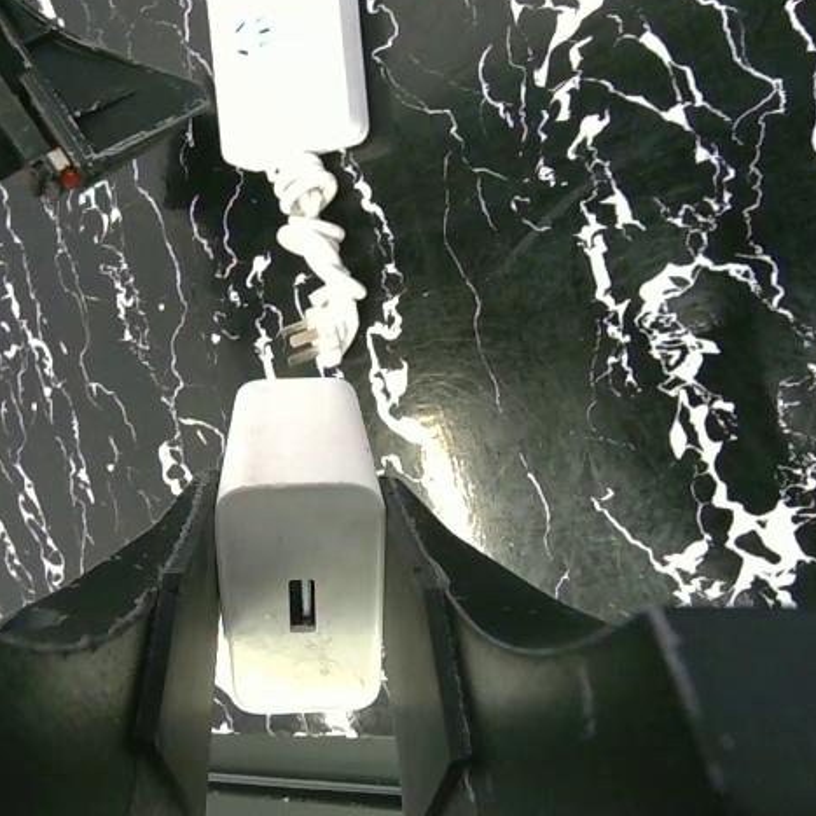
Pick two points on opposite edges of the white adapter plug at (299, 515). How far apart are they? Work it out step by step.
Real span ≈ 7.5 cm
Endpoints: (293, 379), (308, 710)
Span in pixels = √((308 − 293)² + (710 − 379)²) = 331 px
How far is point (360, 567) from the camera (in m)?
0.12
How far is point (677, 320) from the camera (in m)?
0.30
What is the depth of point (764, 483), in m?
0.29
